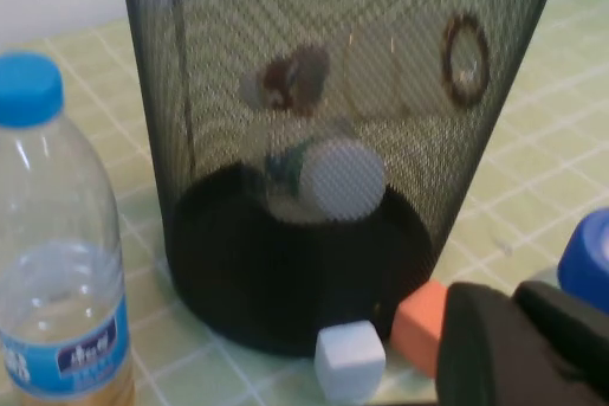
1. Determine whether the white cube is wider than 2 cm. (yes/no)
Yes
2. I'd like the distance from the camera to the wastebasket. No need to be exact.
28 cm
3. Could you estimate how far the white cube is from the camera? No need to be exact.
39 cm
